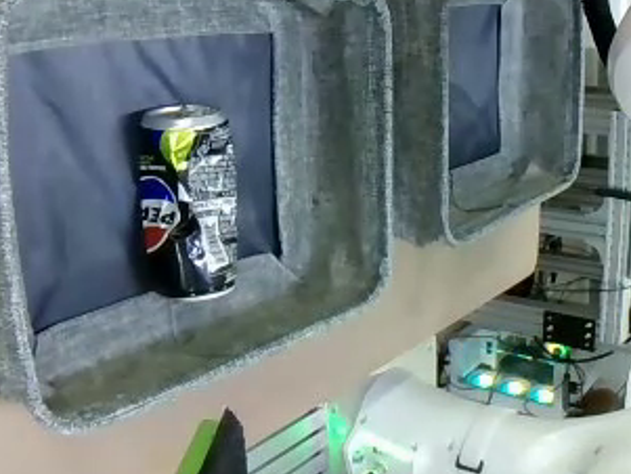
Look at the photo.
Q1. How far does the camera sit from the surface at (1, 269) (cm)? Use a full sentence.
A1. Looking through the camera, the surface at (1, 269) is about 32.8 cm away.

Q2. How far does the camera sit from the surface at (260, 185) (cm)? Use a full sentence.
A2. Looking through the camera, the surface at (260, 185) is about 54.1 cm away.

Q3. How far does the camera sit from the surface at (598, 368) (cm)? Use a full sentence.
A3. Looking through the camera, the surface at (598, 368) is about 190.3 cm away.

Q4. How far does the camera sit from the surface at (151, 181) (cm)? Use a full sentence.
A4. Looking through the camera, the surface at (151, 181) is about 45.0 cm away.

